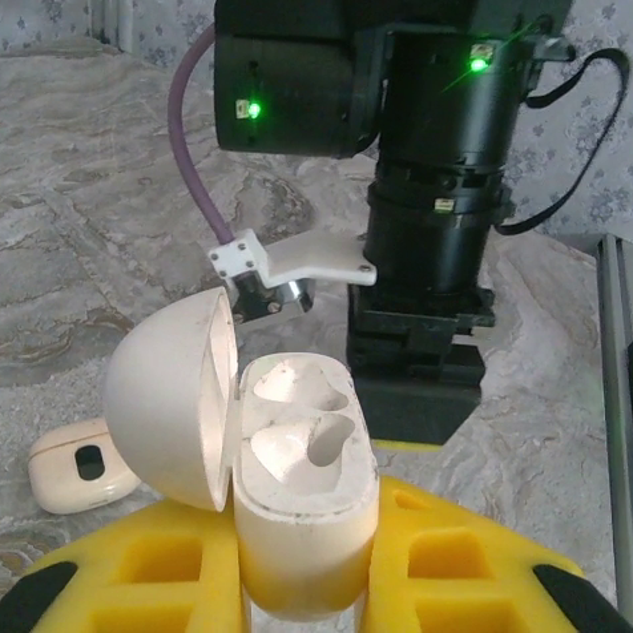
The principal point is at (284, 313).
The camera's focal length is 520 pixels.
- What is the position of the lid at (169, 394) expressed in the camera frame? Axes: x right, y down, z forward. Answer in mm.
= (-14, 10, 65)
